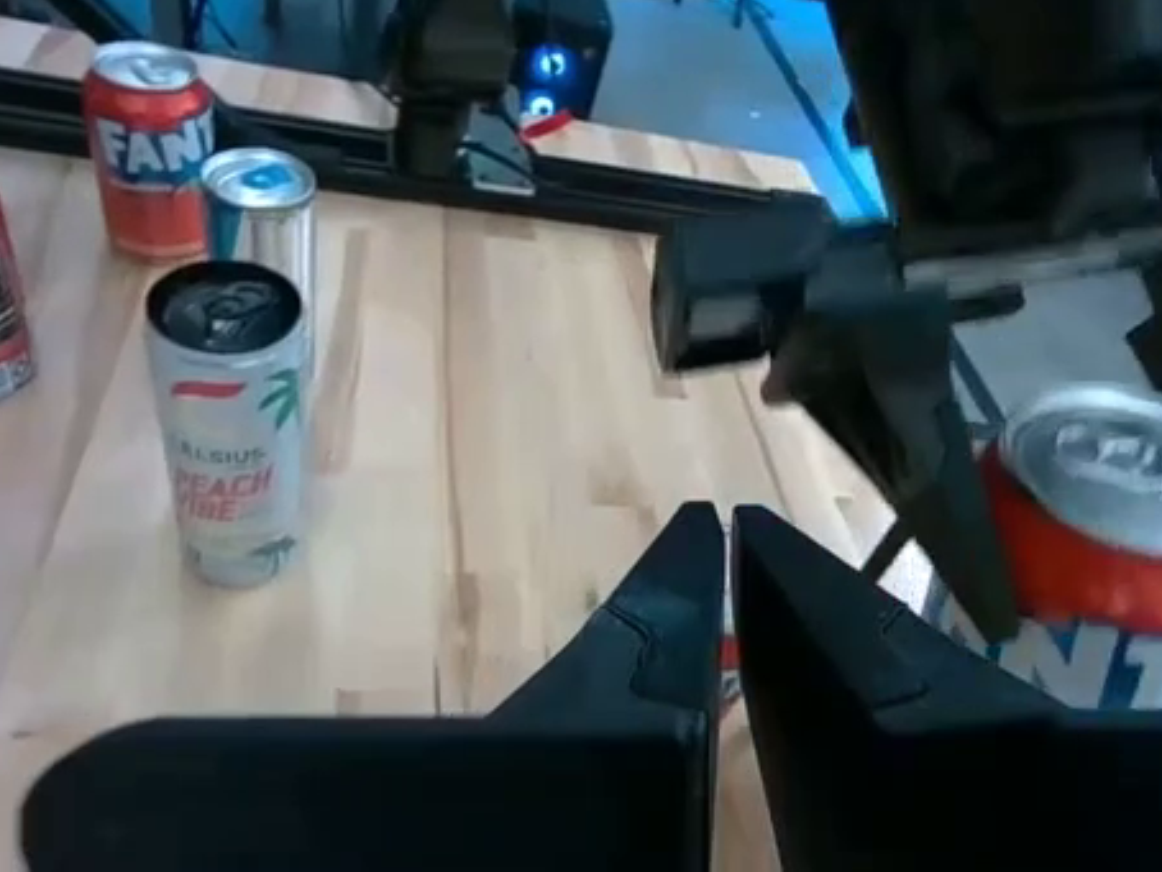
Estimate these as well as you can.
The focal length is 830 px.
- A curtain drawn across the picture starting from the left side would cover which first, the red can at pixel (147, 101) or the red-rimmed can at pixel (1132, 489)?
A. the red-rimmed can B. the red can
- B
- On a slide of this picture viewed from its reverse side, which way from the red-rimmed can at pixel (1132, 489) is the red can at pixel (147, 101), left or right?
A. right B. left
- A
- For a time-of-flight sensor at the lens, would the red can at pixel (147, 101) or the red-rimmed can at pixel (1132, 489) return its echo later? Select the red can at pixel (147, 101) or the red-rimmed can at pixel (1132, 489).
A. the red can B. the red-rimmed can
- A
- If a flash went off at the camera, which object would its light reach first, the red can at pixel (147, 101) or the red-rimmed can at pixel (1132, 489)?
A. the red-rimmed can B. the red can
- A
